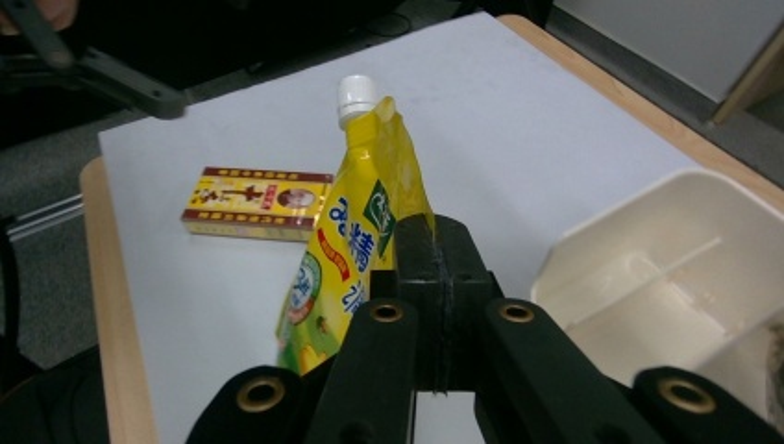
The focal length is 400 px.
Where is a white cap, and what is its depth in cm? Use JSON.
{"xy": [357, 95], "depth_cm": 18.7}
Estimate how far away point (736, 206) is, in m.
0.24
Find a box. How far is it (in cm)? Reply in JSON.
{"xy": [259, 204], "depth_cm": 33.6}
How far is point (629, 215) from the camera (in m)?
0.26
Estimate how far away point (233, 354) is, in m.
0.29
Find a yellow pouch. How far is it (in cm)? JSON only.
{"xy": [376, 197], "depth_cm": 17.6}
